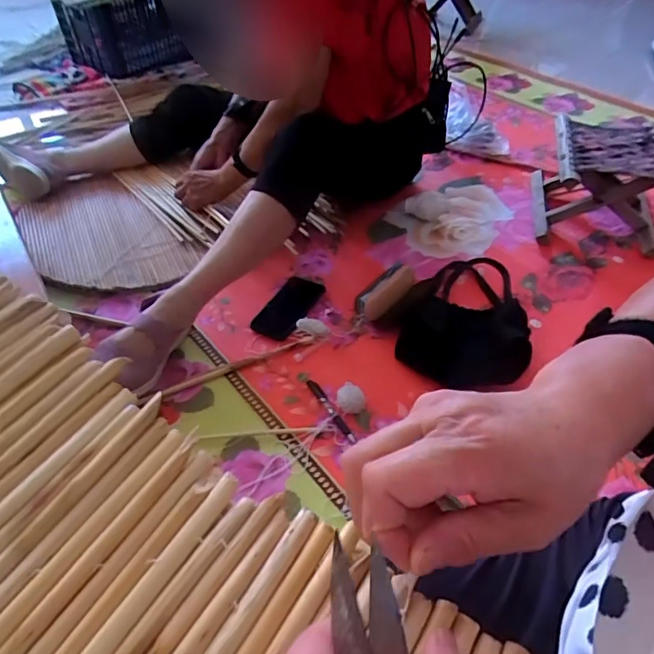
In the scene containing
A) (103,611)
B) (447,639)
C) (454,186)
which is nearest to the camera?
(447,639)

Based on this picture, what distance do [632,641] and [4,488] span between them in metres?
0.28

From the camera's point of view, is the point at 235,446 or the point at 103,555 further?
the point at 235,446

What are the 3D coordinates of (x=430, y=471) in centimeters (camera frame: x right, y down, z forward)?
(3.9, 5.5, 19.7)

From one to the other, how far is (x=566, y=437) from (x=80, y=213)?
3.856 feet

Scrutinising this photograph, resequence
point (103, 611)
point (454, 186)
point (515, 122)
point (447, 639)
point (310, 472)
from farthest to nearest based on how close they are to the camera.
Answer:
point (515, 122)
point (454, 186)
point (310, 472)
point (103, 611)
point (447, 639)

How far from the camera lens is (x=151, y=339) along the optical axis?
0.81 metres

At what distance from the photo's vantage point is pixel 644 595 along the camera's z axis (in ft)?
0.72

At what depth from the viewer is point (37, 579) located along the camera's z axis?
0.22 m

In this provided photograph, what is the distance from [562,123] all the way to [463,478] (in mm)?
1173

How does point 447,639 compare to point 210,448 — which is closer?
point 447,639

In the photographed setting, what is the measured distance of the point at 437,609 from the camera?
22.3 centimetres

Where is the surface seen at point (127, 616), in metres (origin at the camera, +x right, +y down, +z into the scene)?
(-0.081, 0.118, 0.211)

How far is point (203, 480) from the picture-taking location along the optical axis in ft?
0.82

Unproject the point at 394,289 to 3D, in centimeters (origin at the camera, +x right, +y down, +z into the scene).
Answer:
(12.3, -6.9, 94.0)

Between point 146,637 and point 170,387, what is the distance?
663 mm

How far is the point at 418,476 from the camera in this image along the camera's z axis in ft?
0.65

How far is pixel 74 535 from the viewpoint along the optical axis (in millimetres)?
228

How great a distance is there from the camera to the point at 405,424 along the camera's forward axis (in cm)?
21.8

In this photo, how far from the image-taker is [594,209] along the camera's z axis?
1.12 metres

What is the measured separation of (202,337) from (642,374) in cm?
77.5

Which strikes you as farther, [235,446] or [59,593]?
[235,446]

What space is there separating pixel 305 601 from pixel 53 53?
2.11 meters
